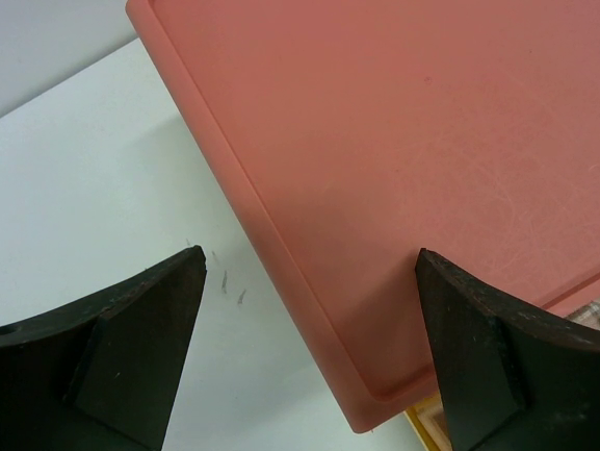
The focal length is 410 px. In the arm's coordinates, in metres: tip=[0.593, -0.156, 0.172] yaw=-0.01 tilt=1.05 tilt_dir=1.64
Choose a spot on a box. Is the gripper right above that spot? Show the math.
Box: at (428, 144)
Spot straight below the gripper: (312, 258)
Offset right in the picture ≈ 0.046 m
Offset up in the picture ≈ 0.042 m
Picture right, in the arm's axes = (cos(yaw), sin(yaw)) = (cos(-0.01), sin(-0.01)) = (1.000, -0.010)
Picture up, in the arm's axes = (-sin(yaw), cos(yaw)) = (0.010, 1.000)
Move = offset right * picture right + offset up * picture up = 0.046 * (1.000, -0.010) + 0.042 * (0.010, 1.000) = (0.046, 0.042) m
Goal = tip + move = (0.593, -0.156) + (0.046, 0.042) = (0.639, -0.114) m
Distance to move = sqrt(0.046^2 + 0.042^2) = 0.062 m
Lined up (within 0.02 m)? 0.062 >= 0.02, so no
